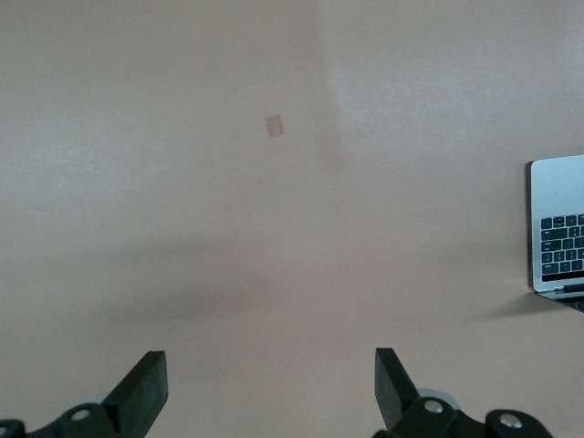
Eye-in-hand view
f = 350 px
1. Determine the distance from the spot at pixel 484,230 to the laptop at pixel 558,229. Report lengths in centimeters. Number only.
11.4
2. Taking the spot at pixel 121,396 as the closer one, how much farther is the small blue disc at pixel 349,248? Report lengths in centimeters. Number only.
small blue disc not visible
